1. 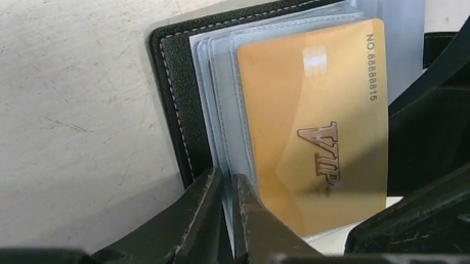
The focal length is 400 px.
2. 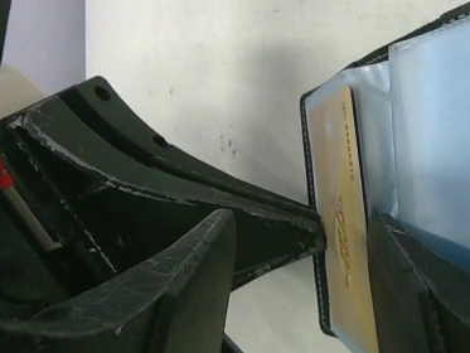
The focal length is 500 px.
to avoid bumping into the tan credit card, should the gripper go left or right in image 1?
Left.
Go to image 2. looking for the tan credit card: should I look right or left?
Right.
